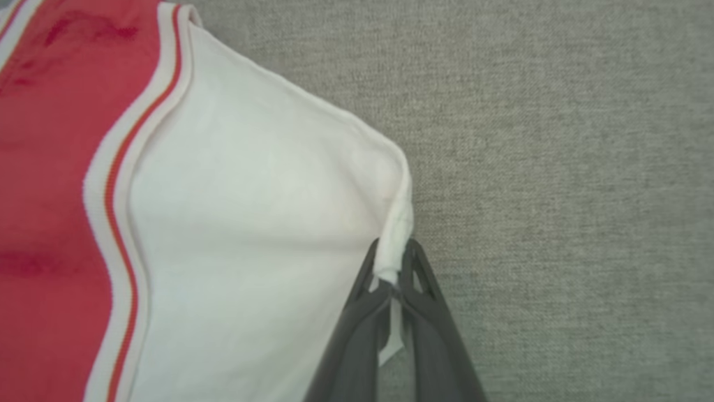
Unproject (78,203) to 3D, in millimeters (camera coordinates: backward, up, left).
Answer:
(-125, -1, 98)

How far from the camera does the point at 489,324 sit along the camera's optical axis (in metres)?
0.101

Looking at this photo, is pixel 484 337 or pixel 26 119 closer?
pixel 484 337

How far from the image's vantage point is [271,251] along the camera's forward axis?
0.368ft

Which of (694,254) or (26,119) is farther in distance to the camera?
(26,119)

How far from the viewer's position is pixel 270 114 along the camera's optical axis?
0.119m

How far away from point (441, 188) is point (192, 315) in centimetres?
9.2

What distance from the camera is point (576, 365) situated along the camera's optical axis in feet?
0.311

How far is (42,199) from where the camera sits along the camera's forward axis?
128 mm

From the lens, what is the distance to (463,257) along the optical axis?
0.105 m

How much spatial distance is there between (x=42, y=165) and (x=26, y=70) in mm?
43

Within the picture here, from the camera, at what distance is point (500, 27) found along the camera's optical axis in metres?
0.114

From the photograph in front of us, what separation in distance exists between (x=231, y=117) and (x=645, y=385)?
0.512 feet

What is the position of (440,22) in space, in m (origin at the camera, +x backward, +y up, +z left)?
(-0.118, 0.062, -0.029)

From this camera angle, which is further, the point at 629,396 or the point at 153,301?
the point at 153,301

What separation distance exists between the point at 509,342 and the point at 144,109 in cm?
14.6

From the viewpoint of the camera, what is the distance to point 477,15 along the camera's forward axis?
11.6 cm

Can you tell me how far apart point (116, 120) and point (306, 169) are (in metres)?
0.075

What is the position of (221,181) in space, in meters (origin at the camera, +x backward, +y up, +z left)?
(-0.117, 0.006, 0.045)

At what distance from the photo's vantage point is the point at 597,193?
0.327 feet
